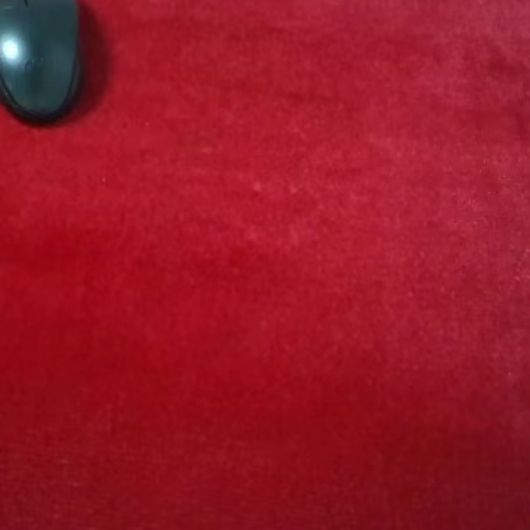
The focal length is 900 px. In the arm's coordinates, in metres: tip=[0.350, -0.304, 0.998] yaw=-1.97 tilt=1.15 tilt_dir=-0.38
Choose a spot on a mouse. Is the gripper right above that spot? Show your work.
Mouse: at (28, 14)
Where the gripper would land: below the image
Error right in the image ~ -0.074 m
Error up in the image ~ 0.338 m
Image right, in the arm's axes = (cos(yaw), sin(yaw)) = (cos(-1.97), sin(-1.97)) = (-0.389, -0.921)
Image up, in the arm's axes = (-sin(yaw), cos(yaw)) = (0.921, -0.389)
Move = error right * image right + error up * image up = -0.074 * (-0.389, -0.921) + 0.338 * (0.921, -0.389) = (0.340, -0.063) m
Target = tip + move = (0.350, -0.304) + (0.340, -0.063) = (0.690, -0.367) m
Length of the move = sqrt(0.340**2 + (-0.063)**2) = 0.346 m
Lined up (within 0.02 m)? 0.346 >= 0.02, so no
